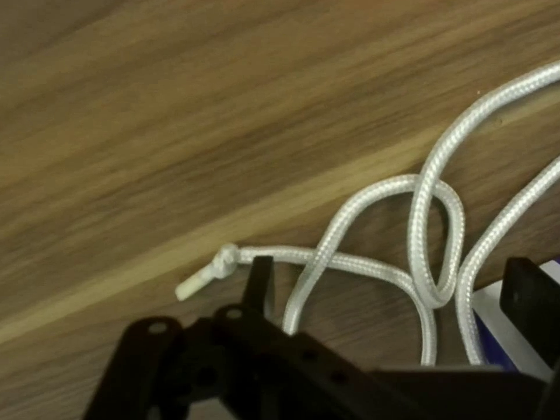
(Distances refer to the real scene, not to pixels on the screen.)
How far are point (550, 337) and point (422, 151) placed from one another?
0.080 metres

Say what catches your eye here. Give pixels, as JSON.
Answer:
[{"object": "ropes", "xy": [427, 174]}]

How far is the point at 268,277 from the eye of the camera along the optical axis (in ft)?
0.453

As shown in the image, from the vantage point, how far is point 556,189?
0.581 feet

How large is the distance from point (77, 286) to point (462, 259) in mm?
166

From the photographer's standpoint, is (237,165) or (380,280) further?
(380,280)

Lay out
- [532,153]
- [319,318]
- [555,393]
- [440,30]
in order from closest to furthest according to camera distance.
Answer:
[555,393], [440,30], [532,153], [319,318]

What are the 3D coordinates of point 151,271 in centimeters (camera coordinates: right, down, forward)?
(-5.4, 2.6, 18.6)

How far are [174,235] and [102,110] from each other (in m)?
0.055

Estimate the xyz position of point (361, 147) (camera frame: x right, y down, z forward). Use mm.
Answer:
(32, -25, 166)

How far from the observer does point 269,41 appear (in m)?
0.149

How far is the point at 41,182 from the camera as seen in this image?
0.549ft

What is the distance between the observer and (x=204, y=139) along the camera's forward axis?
0.163 meters

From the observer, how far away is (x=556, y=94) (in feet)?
0.525

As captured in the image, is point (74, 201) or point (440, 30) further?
point (74, 201)

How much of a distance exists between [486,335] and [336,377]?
0.403 feet

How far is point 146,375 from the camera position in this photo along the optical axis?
0.302 feet

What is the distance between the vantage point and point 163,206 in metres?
0.173
